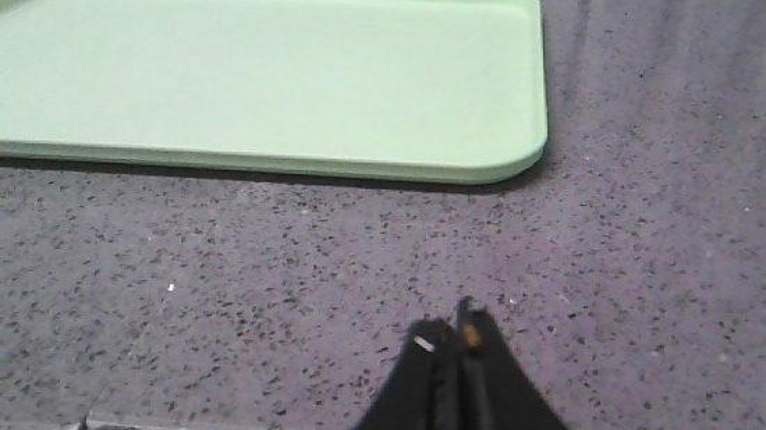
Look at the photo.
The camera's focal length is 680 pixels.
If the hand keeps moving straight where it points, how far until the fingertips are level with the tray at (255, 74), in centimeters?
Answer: 28.0 centimeters
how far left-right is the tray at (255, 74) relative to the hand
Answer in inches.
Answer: Left: 4.3 inches
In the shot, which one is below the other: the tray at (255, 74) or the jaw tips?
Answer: The jaw tips
